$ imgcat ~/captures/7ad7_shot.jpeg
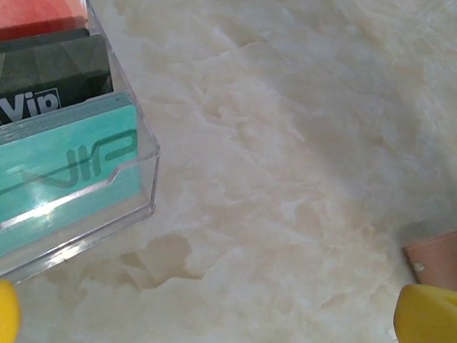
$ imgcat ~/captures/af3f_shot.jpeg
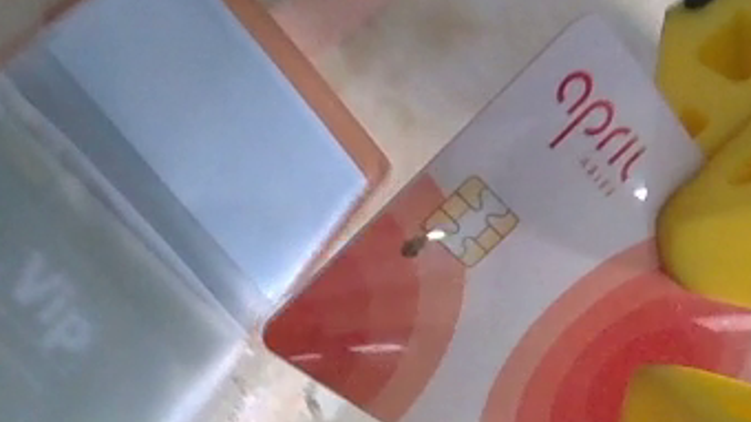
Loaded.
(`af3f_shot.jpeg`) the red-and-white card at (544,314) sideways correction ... 0.03 m right.
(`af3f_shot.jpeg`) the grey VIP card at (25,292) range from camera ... 0.20 m.
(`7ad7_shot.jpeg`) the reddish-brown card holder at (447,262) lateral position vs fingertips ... 0.17 m right.
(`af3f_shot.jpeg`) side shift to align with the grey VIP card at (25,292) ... 0.07 m left.
